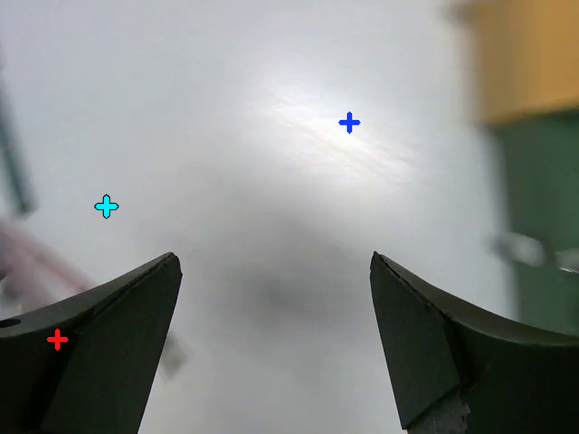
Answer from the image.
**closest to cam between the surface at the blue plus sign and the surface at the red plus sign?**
the surface at the red plus sign

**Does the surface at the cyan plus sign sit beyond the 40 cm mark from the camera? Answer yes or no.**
no

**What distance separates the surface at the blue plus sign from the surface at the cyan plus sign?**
around 21.9 cm

